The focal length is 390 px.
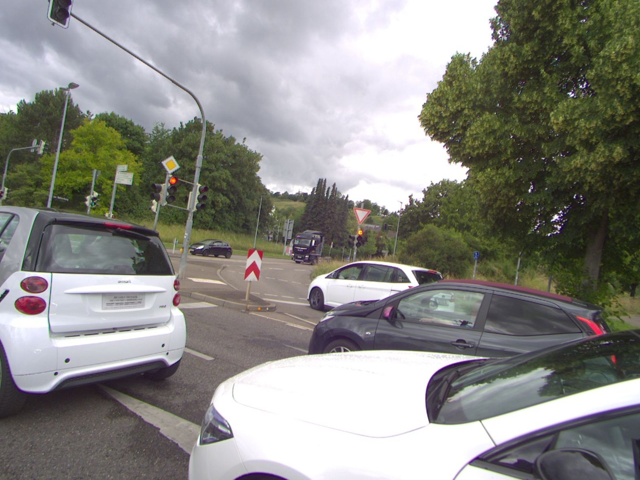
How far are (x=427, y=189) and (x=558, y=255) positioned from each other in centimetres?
3743

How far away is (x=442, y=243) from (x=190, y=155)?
4257 cm

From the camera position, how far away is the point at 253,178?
63089 millimetres

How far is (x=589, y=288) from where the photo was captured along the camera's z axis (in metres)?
10.6

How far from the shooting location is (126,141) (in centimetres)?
6248

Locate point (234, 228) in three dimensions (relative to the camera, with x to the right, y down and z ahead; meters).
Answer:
(-13.47, -1.71, 61.69)

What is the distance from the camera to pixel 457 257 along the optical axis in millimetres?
27222

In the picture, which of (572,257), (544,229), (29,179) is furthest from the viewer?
(29,179)

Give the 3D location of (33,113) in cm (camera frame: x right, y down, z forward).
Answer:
(-3426, -1448, 4725)

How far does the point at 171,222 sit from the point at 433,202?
113 feet

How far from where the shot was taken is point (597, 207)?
9072mm

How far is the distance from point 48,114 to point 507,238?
179ft

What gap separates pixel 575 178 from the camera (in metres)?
8.84

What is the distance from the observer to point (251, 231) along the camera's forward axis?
65.6m

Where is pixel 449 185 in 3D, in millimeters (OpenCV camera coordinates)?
(15065, -6120, 46335)

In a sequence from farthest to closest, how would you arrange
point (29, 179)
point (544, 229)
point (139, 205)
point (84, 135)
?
point (139, 205)
point (84, 135)
point (29, 179)
point (544, 229)

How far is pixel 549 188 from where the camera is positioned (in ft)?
34.1

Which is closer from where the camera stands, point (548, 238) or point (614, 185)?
point (614, 185)

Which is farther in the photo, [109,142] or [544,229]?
[109,142]

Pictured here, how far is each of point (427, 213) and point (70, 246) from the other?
43.2 metres

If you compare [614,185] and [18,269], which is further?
[614,185]

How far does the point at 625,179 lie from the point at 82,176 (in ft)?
170

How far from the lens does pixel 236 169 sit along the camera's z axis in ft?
212
